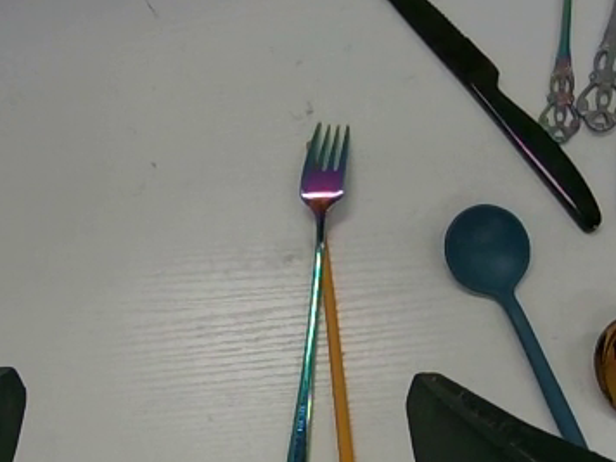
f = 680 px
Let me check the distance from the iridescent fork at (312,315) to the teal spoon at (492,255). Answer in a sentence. The vector from the iridescent fork at (312,315) to the teal spoon at (492,255) has a length of 0.092 m.
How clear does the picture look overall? It is a bit soft and grainy, but the main objects are easy to make out.
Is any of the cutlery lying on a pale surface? Yes, the cutlery is lying on a pale, whitish surface.
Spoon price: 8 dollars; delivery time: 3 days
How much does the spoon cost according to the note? 8 dollars
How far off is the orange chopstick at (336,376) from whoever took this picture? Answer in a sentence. The orange chopstick at (336,376) has a depth from the camera of 0.335 m.
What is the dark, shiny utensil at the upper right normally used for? Cutting food
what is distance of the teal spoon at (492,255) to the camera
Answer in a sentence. From the viewpoint of this photo, the teal spoon at (492,255) is 0.337 m away.
